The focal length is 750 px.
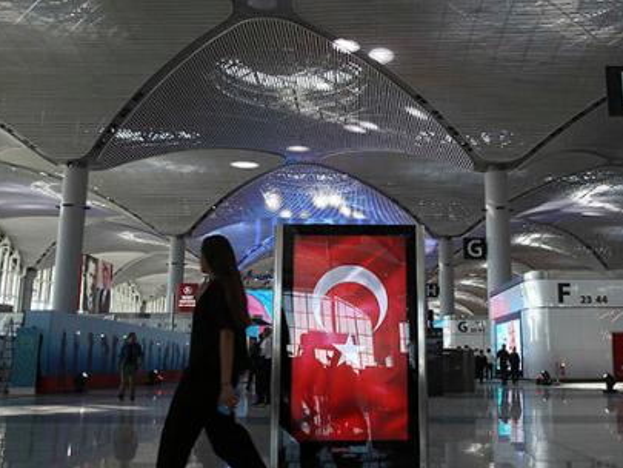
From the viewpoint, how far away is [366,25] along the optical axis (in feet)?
73.1

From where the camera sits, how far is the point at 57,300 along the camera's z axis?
30029 mm

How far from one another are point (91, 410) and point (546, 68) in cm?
1811

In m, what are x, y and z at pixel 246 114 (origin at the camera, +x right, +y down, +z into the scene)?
(-2.54, -4.71, 29.81)

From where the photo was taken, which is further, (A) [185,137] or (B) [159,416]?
(A) [185,137]

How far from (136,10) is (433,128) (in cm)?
1300

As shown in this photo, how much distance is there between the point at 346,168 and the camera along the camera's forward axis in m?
38.9

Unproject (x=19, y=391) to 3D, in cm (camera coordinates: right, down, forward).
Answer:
(-761, 411, 1995)

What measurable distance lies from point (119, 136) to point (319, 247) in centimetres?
2648

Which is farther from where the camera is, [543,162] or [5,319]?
[543,162]

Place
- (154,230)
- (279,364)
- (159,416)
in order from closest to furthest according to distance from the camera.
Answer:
1. (279,364)
2. (159,416)
3. (154,230)

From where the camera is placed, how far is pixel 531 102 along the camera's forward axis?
27074 millimetres

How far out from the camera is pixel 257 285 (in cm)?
5421

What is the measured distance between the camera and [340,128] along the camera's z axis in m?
31.2

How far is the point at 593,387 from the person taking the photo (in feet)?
80.3

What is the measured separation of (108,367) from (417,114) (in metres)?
14.5

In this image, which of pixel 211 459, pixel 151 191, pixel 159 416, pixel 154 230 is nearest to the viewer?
pixel 211 459

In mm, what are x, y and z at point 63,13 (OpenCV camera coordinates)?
(-7049, -6297, 21771)

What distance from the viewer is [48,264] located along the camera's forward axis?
62676 millimetres

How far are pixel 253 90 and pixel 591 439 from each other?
70.7 ft

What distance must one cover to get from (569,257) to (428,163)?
32.8 meters

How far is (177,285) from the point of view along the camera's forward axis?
4796cm
